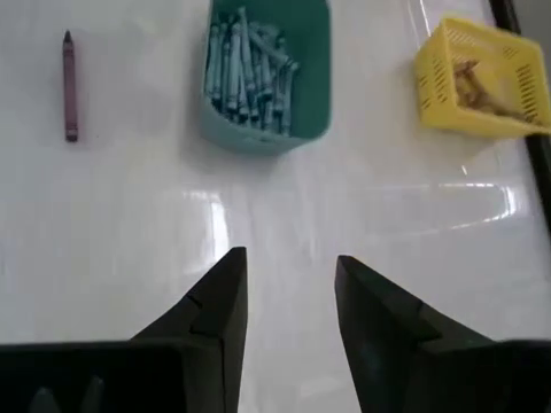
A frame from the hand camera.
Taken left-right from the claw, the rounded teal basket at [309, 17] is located 35 mm right.
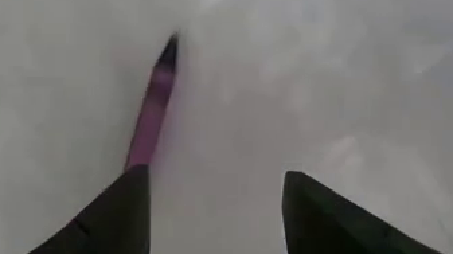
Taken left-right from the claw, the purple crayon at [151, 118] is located 20 mm left.
